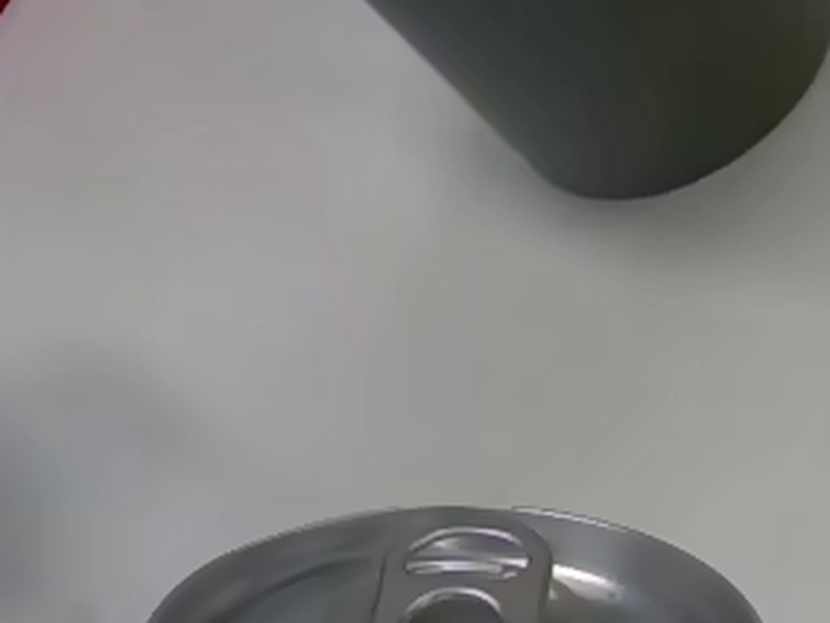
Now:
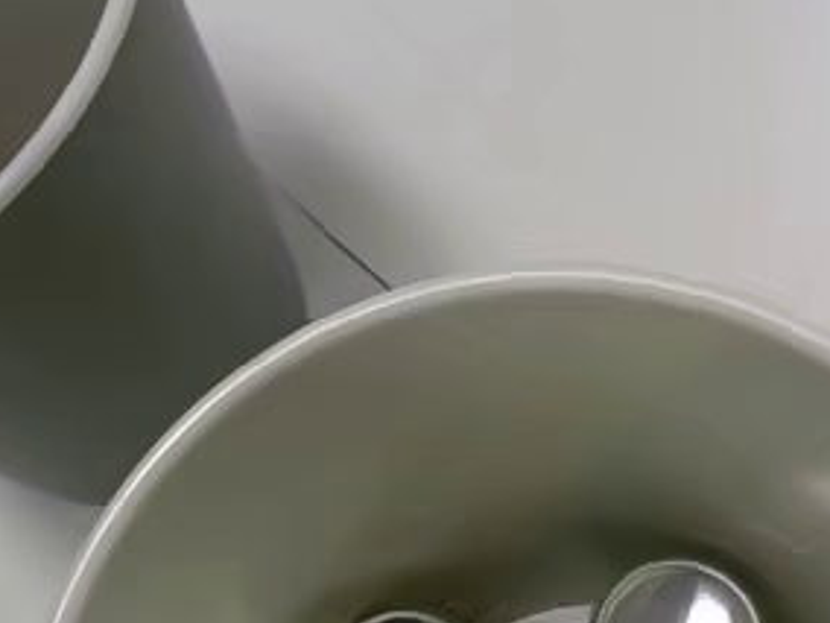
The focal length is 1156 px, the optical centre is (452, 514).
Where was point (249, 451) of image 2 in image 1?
out of view
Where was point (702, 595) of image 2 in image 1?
out of view
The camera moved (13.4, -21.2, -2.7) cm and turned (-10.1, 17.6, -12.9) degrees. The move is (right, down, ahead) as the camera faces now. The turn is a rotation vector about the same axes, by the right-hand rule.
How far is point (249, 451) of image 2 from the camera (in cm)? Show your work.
Match in image 1: out of view, so can't triangulate
Depth ~ 26.6 cm
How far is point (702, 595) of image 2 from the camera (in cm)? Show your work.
Match in image 1: out of view, so can't triangulate
Depth ~ 34.1 cm
